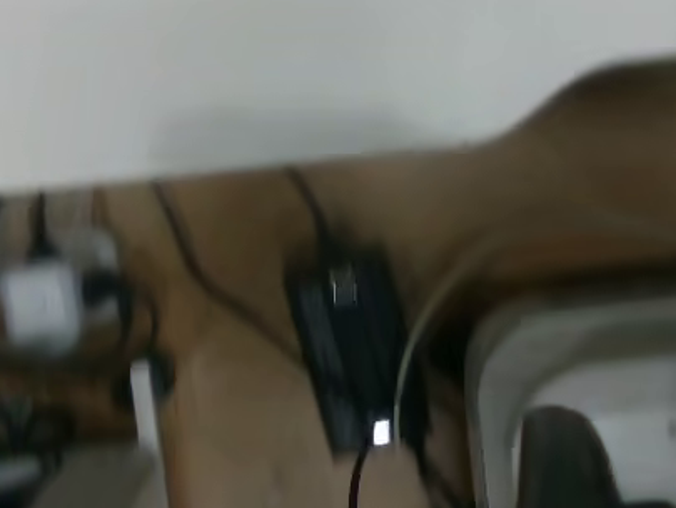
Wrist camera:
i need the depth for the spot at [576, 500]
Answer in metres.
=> Around 0.098 metres.
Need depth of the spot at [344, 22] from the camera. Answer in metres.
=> Around 0.388 metres.
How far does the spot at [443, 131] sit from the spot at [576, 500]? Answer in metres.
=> Roughly 0.306 metres.
